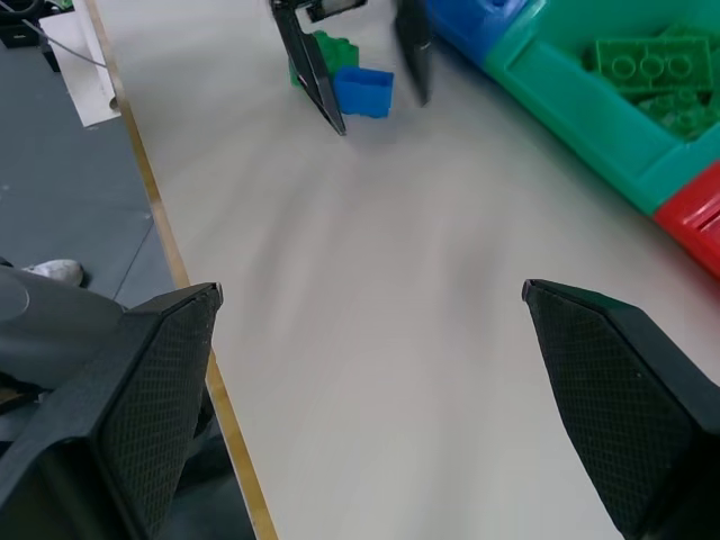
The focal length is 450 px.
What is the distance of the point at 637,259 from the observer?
8.09 inches

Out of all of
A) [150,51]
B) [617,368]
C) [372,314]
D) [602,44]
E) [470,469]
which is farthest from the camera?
[150,51]

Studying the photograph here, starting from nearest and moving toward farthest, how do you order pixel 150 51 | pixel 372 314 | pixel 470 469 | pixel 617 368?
pixel 617 368 → pixel 470 469 → pixel 372 314 → pixel 150 51

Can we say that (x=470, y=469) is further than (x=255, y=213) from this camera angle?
No

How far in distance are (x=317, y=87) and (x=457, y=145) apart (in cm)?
8.4

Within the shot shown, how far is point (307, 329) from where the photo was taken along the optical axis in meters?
0.19

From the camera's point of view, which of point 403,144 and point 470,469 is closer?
point 470,469

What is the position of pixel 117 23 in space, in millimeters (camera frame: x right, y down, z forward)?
(-174, -179, 325)

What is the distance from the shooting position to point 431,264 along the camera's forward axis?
20.8 centimetres

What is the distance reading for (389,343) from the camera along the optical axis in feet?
0.62

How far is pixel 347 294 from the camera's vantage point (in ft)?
0.66

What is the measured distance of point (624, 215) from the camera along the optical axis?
0.724 feet

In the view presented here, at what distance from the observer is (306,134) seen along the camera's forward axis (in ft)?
0.84

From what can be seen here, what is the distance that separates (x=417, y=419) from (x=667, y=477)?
0.378 ft

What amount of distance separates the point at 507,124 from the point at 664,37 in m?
0.12

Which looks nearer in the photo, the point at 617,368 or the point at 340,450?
the point at 617,368

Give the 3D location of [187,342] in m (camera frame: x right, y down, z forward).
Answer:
(-0.031, 0.014, 0.082)

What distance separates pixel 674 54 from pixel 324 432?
0.919 ft

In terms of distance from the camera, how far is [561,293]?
0.09 m

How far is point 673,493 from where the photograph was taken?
0.198 feet

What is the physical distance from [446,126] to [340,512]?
0.21 meters

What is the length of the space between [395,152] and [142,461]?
213 mm

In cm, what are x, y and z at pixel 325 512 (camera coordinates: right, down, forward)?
(-1.0, 8.5, 15.4)
